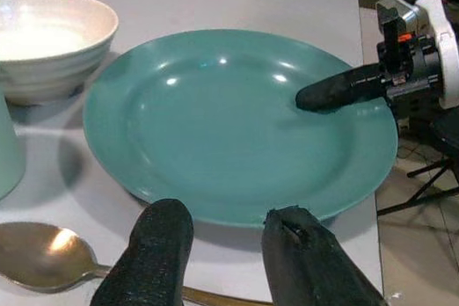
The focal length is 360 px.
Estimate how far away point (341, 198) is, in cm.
22.6
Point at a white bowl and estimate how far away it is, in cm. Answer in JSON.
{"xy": [48, 38], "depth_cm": 35.7}
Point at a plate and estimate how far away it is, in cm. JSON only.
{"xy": [193, 120], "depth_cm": 30.7}
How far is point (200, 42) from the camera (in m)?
0.348
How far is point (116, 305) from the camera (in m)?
0.061
